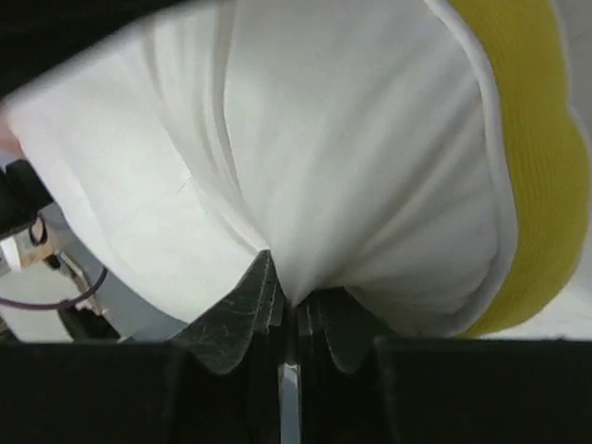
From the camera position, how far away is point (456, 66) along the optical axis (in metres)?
0.09

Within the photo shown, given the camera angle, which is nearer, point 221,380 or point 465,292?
point 221,380

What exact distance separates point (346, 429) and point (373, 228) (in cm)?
5.1

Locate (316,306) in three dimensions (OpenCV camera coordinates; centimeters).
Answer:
(0.4, 1.7, 9.8)

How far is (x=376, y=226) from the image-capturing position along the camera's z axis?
0.326ft

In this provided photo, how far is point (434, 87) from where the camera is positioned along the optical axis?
0.296 feet

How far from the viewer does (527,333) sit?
21.8cm

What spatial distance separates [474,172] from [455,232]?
1.3 centimetres

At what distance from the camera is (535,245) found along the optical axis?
0.331 ft

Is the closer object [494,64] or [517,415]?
[517,415]

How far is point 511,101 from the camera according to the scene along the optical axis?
3.56 inches

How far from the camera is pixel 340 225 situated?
0.10 m

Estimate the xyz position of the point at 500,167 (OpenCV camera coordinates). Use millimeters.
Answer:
(39, -10, 92)

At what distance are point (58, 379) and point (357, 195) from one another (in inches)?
2.87

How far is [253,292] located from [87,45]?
0.191ft

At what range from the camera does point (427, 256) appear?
101 millimetres

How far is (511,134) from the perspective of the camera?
0.299ft

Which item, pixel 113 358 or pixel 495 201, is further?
pixel 495 201

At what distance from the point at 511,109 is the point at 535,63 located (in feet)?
0.04

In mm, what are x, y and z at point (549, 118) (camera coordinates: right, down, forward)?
(51, -21, 95)
